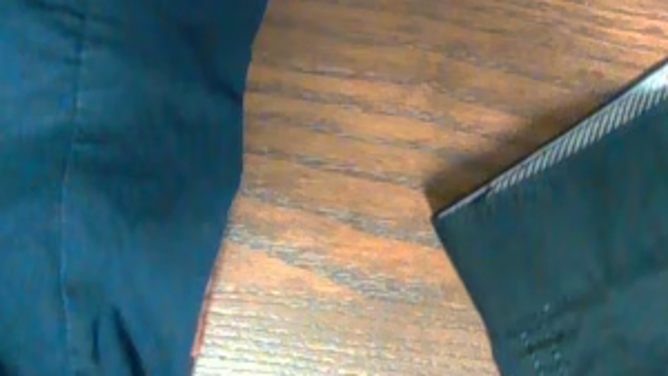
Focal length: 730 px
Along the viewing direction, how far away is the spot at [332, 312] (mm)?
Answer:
I'd say 230 mm.
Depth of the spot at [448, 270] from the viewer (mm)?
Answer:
That's 233 mm.
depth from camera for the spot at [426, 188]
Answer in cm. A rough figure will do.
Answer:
Maybe 23 cm.
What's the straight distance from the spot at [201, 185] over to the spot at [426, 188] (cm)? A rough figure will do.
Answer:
Just about 8 cm.
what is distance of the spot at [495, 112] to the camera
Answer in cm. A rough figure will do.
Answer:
Around 24 cm.
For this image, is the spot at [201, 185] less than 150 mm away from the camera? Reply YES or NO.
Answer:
NO
